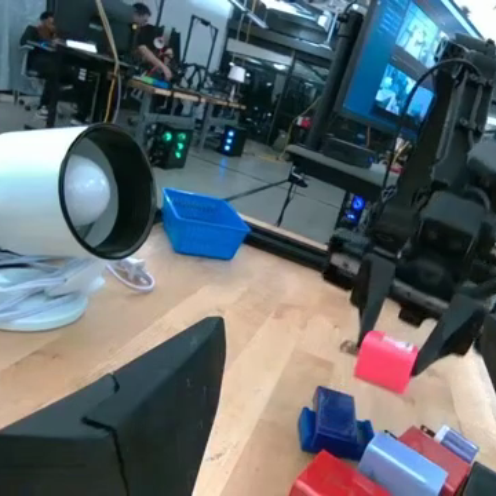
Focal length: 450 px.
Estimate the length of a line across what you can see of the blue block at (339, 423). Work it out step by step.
Physical size ≈ 6.1 cm
Edges: (299, 416), (372, 429)
Size in pixels = √((372 - 299)² + (429 - 416)²) = 74 px
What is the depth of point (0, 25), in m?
3.264
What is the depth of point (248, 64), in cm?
454.1
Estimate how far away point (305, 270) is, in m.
0.746
